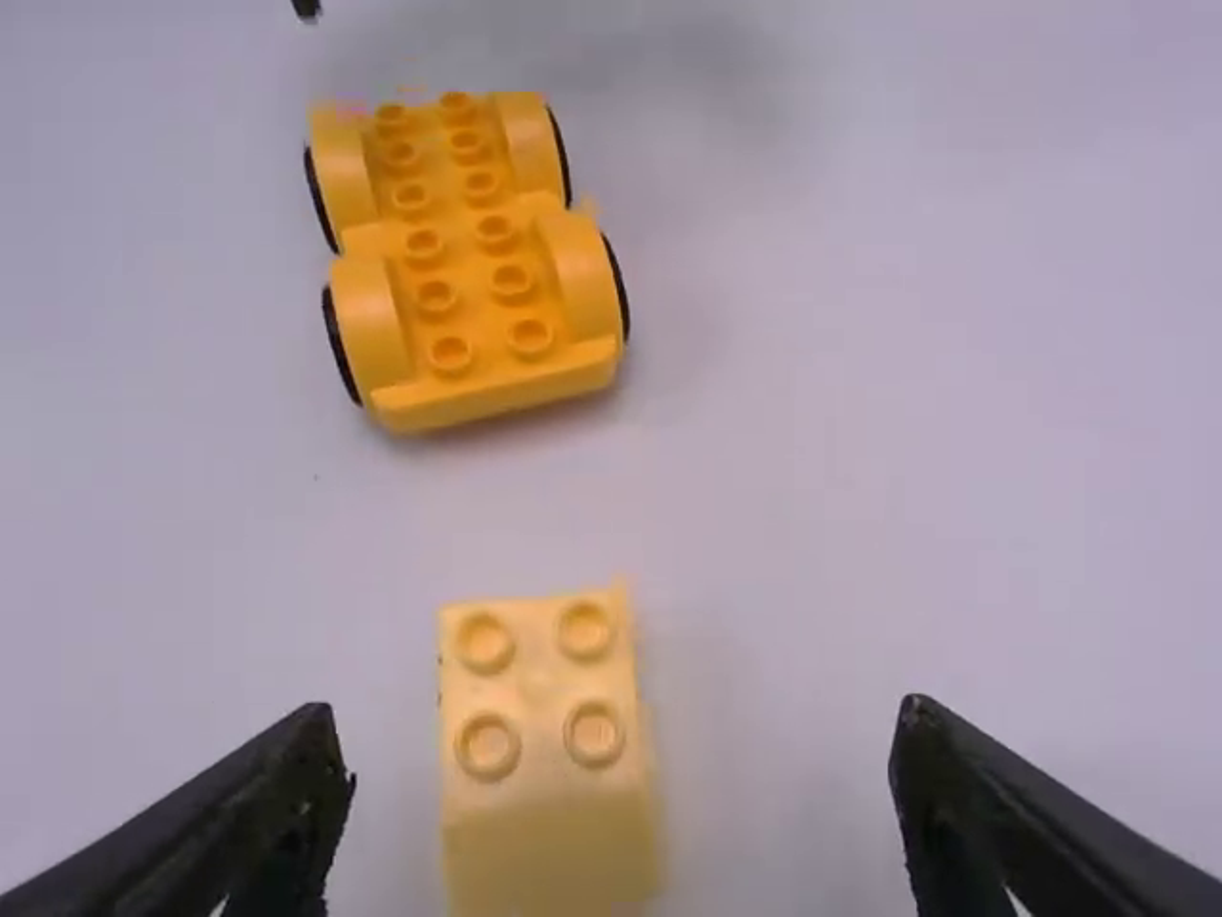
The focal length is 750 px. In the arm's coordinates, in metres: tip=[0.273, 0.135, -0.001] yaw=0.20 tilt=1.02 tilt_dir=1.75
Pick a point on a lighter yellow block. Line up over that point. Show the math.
Lighter yellow block: at (548, 803)
Where the gripper would land: (615, 772)
Offset right in the image ≈ -0.010 m
Offset up in the image ≈ -0.004 m
Image right, in the arm's axes = (cos(yaw), sin(yaw)) = (cos(0.20), sin(0.20)) = (0.980, 0.199)
Image up, in the arm's axes = (-sin(yaw), cos(yaw)) = (-0.199, 0.980)
Move = offset right * image right + offset up * image up = -0.010 * (0.980, 0.199) + (-0.004) * (-0.199, 0.980) = (-0.009, -0.006) m
Target = tip + move = (0.273, 0.135) + (-0.009, -0.006) = (0.264, 0.129) m
Length of the move = sqrt((-0.009)^2 + (-0.006)^2) = 0.011 m
Lined up already (within 0.02 m)? 0.011 < 0.02, so yes
